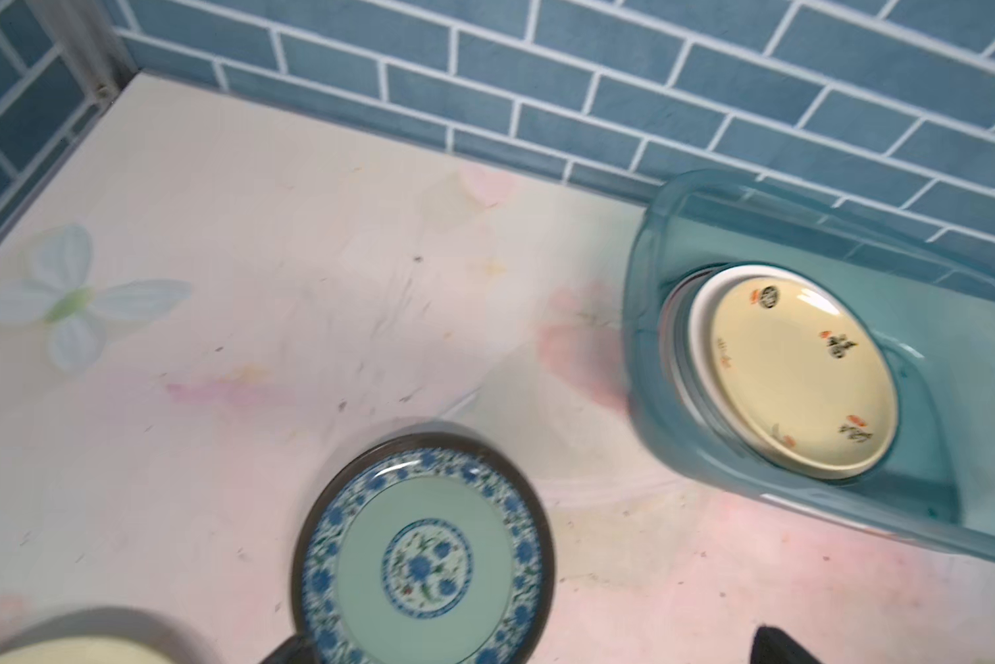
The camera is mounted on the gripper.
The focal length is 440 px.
Q: relative to the pale yellow plate at <792, 371>, is the teal plate at <424, 558> left or right in the picture?
A: Left.
Q: Determine whether the teal plate at <424, 558> is down or up from the pale yellow plate at <792, 371> in the image.
A: Down.
